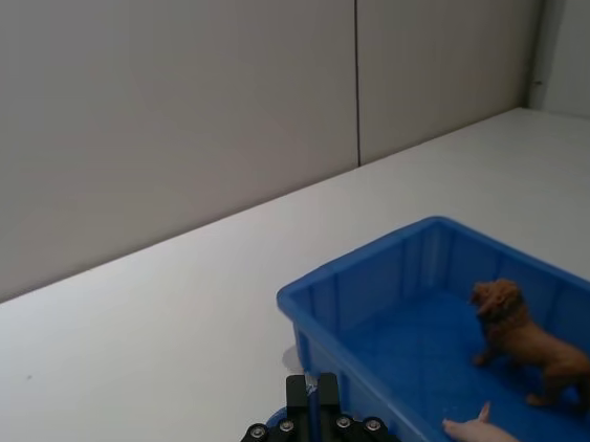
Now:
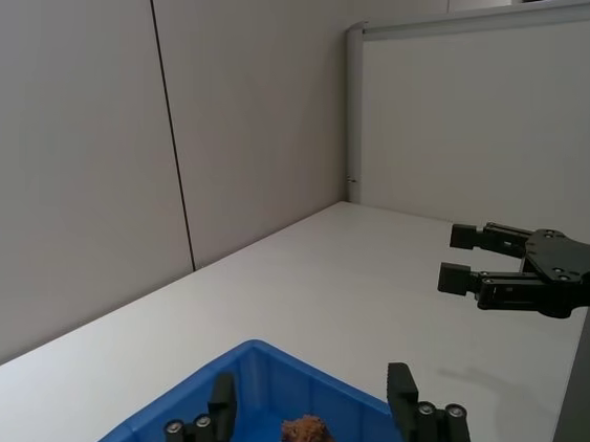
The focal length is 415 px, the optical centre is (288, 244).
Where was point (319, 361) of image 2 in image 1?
hidden
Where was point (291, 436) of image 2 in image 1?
[483, 295]
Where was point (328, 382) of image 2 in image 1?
[521, 258]
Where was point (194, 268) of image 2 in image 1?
[359, 163]
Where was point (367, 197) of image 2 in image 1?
[551, 103]
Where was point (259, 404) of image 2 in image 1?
[434, 280]
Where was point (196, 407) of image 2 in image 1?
[383, 266]
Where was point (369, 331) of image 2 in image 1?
[551, 234]
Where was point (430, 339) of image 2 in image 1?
out of view
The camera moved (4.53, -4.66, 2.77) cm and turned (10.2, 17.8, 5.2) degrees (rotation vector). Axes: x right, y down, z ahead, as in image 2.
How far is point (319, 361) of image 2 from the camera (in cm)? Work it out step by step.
Match in image 1: hidden, so can't triangulate
Estimated depth ≈ 44.0 cm
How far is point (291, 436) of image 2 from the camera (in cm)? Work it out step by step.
Match in image 1: (483, 295)
Lens distortion: small
With the camera's turn undone = (483, 295) rotated by (-10.2, -17.8, -5.2) degrees = (352, 353)
Parallax in y = 353 - 436 = -83 px
Pixels from centre = 353 - 244 = 109 px
Depth = (focal length × move down - pixels from centre × move ahead) / parallax = (415 × (-4.66) - 109 × 2.77) / (-83) = (-1933.9 - 301.93) / (-83) = -2235.83 / (-83) = 26.9 cm
